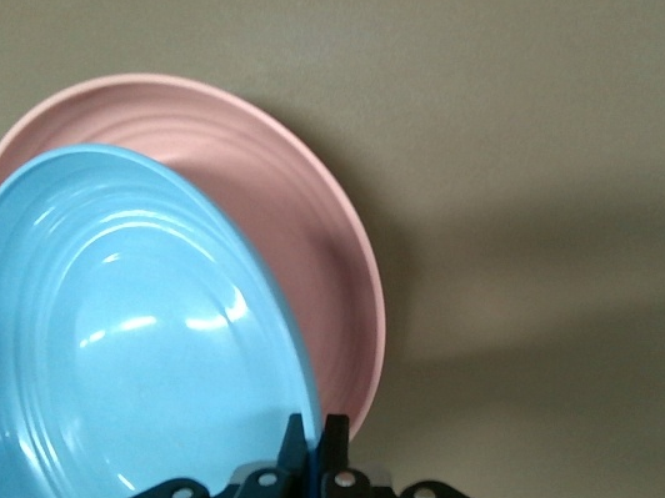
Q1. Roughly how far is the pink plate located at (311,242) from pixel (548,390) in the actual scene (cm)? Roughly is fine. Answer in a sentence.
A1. They're about 13cm apart.

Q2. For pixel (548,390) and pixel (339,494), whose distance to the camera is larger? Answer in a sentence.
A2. Pixel (548,390) is further.

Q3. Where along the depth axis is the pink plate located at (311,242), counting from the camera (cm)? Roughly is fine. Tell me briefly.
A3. About 22cm from the camera.

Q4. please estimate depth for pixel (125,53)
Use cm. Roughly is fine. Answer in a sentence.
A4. I'd estimate 23cm.

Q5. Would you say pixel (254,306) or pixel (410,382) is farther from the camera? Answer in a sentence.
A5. Pixel (410,382) is the farther one.

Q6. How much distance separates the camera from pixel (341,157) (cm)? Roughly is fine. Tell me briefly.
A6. Roughly 22cm from the viewpoint.

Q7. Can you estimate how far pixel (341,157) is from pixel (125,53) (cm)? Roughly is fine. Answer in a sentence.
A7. My estimate is 11cm.

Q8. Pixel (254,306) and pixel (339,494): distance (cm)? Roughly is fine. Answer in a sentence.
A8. My estimate is 7cm.

